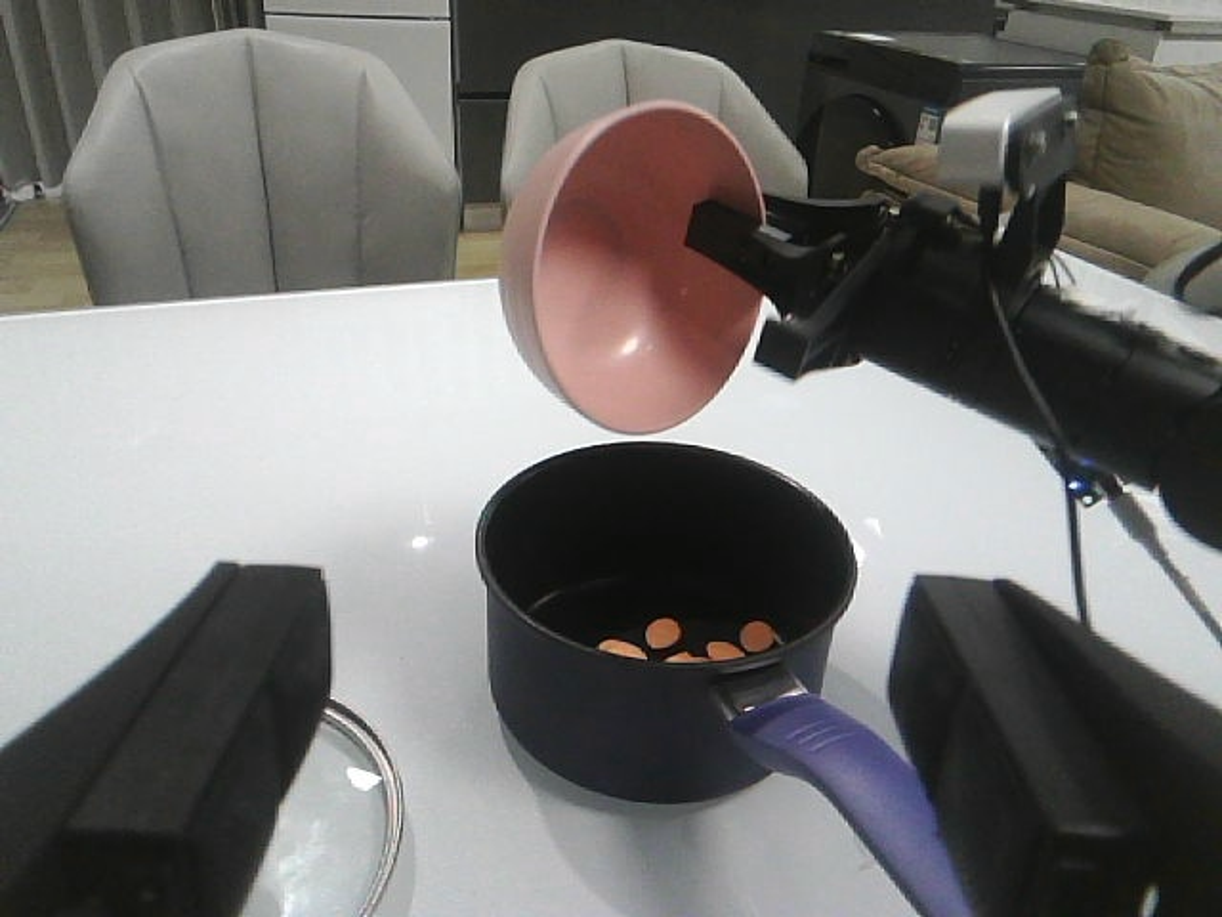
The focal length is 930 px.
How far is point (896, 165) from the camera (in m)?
1.864
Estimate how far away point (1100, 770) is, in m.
0.078
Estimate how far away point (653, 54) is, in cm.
142.7
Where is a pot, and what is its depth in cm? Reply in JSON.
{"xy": [613, 539], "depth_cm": 51.0}
